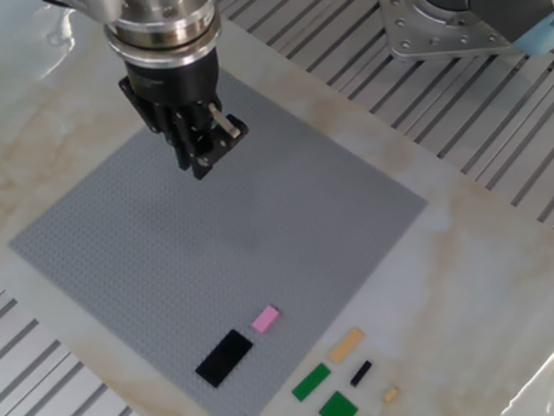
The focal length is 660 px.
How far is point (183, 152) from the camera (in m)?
0.637
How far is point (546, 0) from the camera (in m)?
0.834
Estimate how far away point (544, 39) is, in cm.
86.6
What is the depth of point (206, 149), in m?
0.599
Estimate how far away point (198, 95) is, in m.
0.532
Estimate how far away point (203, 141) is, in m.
0.609
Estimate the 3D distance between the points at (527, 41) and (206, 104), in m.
0.522
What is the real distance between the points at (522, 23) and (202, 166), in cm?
49.9
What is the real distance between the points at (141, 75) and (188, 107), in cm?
5.5
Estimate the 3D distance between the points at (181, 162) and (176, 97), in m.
0.128
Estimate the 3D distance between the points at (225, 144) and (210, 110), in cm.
3.1
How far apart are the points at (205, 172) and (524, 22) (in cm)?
49.8
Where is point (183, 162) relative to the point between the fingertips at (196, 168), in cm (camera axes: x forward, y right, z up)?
-0.9, -1.1, 0.5
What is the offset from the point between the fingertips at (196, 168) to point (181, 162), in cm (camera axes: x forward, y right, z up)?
-1.3, -1.3, 0.5
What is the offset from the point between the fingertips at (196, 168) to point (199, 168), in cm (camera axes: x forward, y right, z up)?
-2.3, 0.7, -0.1
